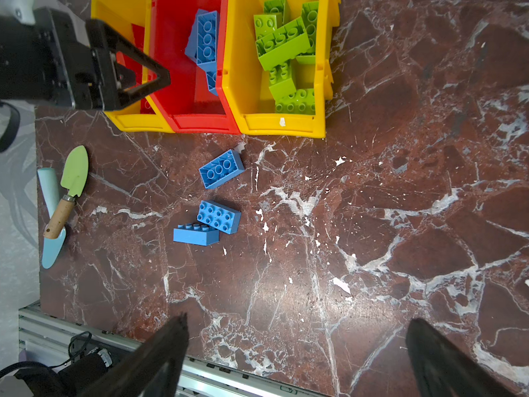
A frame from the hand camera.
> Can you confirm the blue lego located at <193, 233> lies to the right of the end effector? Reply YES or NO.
NO
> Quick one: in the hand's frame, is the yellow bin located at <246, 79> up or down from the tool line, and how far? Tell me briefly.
A correction of 0.088 metres up.
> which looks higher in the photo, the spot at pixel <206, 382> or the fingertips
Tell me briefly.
The fingertips are higher in the photo.
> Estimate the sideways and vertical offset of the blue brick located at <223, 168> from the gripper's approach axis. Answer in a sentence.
The gripper should go 0.102 metres left and 0.025 metres down.
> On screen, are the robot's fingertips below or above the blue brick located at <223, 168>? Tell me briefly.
In the photo, the robot's fingertips are below the blue brick located at <223, 168>.
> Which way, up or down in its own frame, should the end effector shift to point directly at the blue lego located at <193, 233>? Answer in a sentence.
In the gripper's frame, the vertical direction toward the blue lego located at <193, 233> is down.
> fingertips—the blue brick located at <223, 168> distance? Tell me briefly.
0.282 metres, roughly.
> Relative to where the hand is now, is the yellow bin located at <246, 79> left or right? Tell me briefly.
Looks like left.
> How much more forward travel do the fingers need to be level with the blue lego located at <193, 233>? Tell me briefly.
Still 0.225 metres.
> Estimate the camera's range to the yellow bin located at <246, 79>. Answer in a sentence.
I'd estimate 0.294 metres.
